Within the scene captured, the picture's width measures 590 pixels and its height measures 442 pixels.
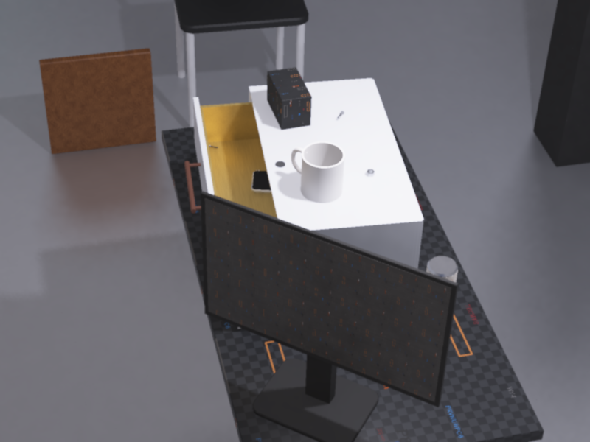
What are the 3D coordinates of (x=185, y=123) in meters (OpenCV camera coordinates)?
(-0.397, -0.354, 4.437)

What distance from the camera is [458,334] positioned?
2.634m

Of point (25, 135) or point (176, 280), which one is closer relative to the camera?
point (176, 280)

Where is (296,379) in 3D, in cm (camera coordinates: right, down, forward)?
(0.2, 32.6, 251.0)

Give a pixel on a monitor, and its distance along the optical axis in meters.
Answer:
(325,317), 2.300 meters

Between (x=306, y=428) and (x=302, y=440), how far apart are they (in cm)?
2.7

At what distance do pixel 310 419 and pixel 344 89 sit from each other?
808 mm

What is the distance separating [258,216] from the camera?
87.69 inches

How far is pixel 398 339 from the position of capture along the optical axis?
223.9 centimetres

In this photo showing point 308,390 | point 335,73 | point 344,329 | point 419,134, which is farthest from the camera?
point 335,73

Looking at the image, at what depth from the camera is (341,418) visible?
7.987ft

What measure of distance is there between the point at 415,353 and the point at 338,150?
0.493 metres

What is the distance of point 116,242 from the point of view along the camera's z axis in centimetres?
393.5

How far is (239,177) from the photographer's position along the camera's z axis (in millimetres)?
2786

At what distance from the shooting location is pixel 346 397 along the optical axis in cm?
247.7

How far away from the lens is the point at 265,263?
2292mm

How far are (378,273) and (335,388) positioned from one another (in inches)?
16.51

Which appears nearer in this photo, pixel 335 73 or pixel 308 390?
pixel 308 390
